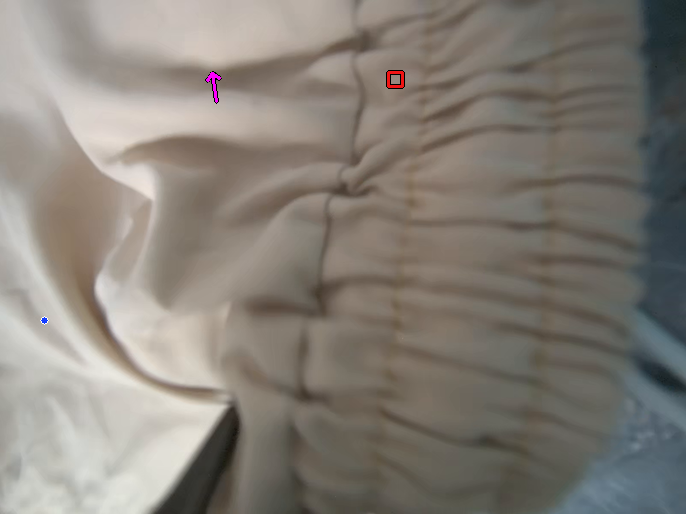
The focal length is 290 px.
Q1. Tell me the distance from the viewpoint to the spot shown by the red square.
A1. About 7.1 centimeters.

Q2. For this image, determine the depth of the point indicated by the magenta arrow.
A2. About 8.0 centimeters.

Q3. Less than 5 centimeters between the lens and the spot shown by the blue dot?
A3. No.

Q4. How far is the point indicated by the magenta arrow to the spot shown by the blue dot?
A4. About 12.2 centimeters.

